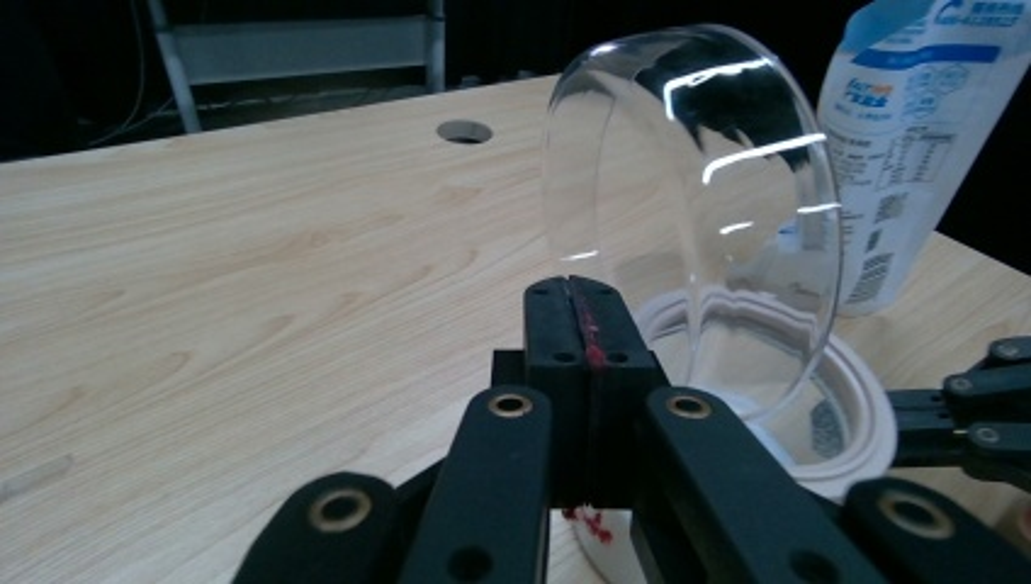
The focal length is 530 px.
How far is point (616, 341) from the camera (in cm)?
8.6
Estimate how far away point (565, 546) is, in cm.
20.3
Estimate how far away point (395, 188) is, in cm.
38.3
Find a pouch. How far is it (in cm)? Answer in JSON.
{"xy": [908, 135], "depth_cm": 25.9}
